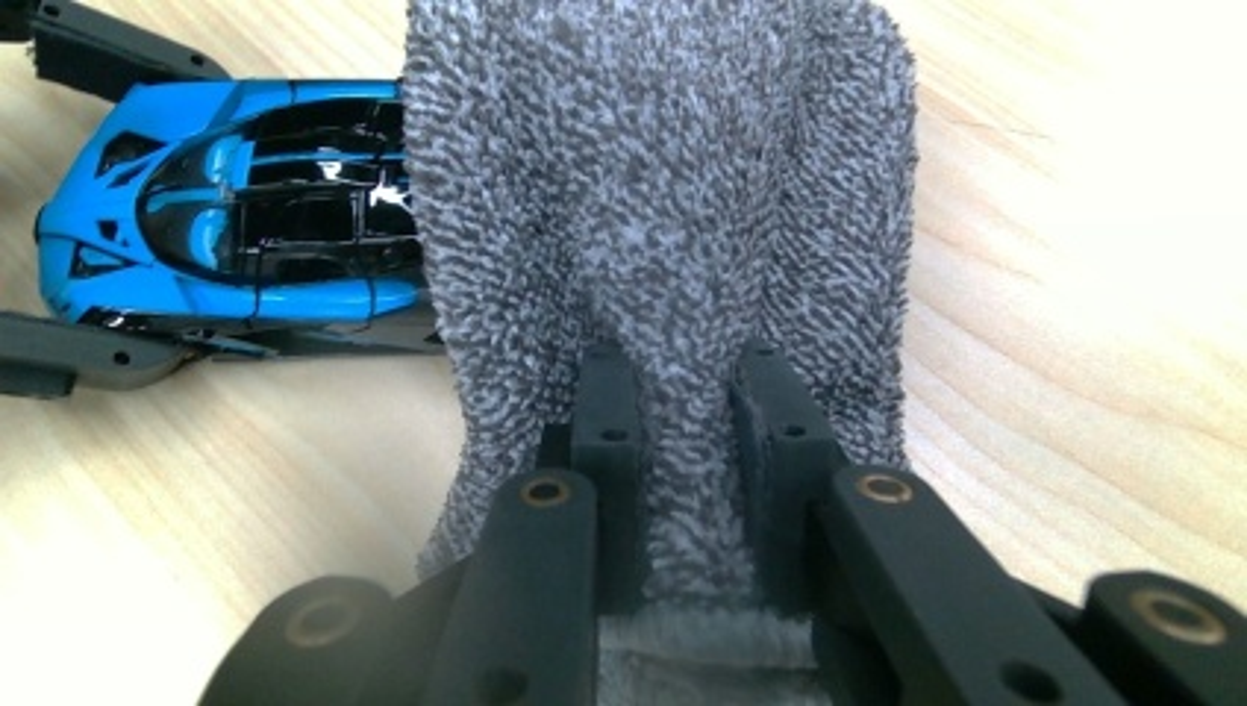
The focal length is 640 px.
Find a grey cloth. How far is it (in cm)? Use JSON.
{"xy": [663, 189], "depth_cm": 9.1}
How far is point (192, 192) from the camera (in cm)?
14.3
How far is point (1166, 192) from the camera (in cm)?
16.1
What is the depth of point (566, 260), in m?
0.094
